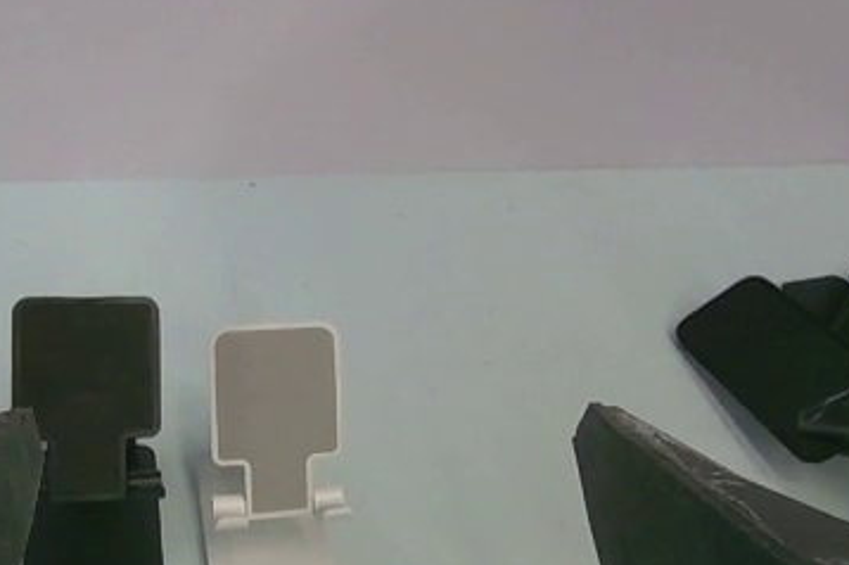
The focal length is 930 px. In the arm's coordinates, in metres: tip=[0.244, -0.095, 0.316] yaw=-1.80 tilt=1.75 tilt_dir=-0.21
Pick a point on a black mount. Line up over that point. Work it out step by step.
Black mount: at (84, 352)
Spot straight below the gripper: below the image
Error right in the image ≈ -0.086 m
Error up in the image ≈ 0.214 m
Image right, in the arm's axes = (cos(yaw), sin(yaw)) = (cos(-1.80), sin(-1.80)) = (-0.227, -0.974)
Image up, in the arm's axes = (-sin(yaw), cos(yaw)) = (0.974, -0.227)
Move = error right · image right + error up · image up = -0.086 · (-0.227, -0.974) + 0.214 · (0.974, -0.227) = (0.228, 0.035) m
New position = tip + move = (0.244, -0.095) + (0.228, 0.035) = (0.472, -0.060) m
Length of the move = √(0.228² + 0.035²) = 0.231 m
Already lined up (within 0.02 m)? 0.231 ≥ 0.02, so no
